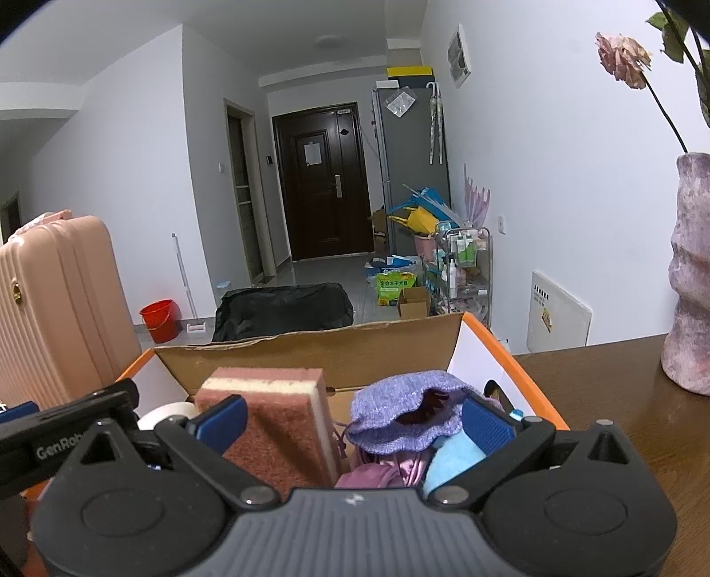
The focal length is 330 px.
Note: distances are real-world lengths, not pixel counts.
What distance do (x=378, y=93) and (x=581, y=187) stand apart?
2.16 metres

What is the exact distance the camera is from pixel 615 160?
1.759ft

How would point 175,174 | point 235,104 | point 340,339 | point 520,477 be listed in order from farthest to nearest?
1. point 235,104
2. point 175,174
3. point 340,339
4. point 520,477

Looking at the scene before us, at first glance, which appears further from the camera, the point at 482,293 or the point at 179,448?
the point at 482,293

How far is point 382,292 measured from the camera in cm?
253.6

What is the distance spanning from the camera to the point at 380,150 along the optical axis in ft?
8.04

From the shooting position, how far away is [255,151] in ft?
11.23

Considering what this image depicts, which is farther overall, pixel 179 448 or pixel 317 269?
pixel 317 269

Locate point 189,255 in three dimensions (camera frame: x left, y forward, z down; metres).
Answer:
(1.352, 2.407, -0.527)

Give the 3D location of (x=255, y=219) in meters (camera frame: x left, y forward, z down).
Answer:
(1.185, 3.654, -1.191)

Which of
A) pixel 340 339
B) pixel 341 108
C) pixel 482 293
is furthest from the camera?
pixel 341 108

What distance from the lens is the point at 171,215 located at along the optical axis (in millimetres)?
2273

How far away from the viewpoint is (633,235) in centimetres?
53.9

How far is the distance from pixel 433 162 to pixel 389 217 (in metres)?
0.63

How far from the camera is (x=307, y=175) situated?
13.767 feet

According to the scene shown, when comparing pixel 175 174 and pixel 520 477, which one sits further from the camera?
pixel 175 174

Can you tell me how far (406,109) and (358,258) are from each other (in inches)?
91.25

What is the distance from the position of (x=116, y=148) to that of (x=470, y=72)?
2.81m

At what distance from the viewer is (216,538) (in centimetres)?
4.2

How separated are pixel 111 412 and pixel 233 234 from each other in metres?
3.18

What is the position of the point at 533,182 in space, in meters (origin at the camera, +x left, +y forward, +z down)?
(-0.666, 1.036, -0.520)

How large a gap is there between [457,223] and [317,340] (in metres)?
1.86

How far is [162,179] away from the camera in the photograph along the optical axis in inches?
84.60
